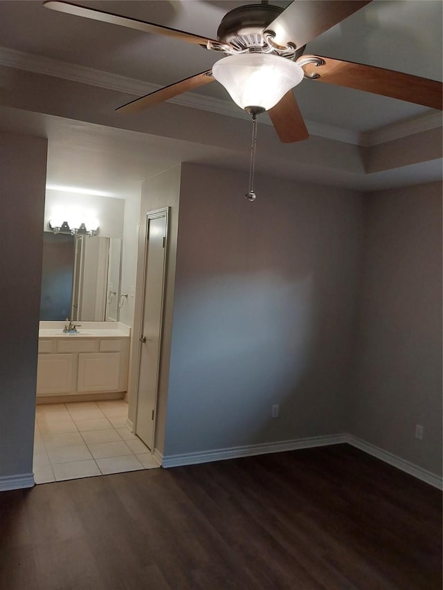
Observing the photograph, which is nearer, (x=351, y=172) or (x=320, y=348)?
(x=351, y=172)

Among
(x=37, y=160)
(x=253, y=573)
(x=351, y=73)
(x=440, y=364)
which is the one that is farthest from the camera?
(x=440, y=364)

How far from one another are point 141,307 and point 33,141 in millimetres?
1751

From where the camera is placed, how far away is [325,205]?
170 inches

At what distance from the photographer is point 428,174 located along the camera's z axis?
363cm

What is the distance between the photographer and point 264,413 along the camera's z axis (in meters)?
4.19

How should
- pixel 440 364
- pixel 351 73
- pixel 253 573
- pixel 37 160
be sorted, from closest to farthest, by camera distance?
pixel 351 73 → pixel 253 573 → pixel 37 160 → pixel 440 364

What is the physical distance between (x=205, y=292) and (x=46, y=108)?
1737 millimetres

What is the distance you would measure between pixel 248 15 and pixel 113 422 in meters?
4.03

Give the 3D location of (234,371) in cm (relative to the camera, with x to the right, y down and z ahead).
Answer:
(10, 63, 402)

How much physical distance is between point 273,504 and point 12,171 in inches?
109

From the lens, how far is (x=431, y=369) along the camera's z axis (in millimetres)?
3840

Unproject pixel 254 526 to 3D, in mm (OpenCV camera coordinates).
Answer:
(201, 1412, 3008)

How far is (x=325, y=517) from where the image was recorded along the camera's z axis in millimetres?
3166

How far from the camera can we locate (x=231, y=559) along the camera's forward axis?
2.64 metres

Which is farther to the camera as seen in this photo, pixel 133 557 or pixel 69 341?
pixel 69 341

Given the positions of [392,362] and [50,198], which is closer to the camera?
[392,362]

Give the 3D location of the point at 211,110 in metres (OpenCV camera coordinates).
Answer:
(-0.07, -1.20, 3.20)

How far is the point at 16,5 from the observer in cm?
211

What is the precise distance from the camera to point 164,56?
2.56 meters

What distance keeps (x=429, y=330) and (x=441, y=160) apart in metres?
1.34

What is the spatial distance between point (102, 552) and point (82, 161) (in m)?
2.72

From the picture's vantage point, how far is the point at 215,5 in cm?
204
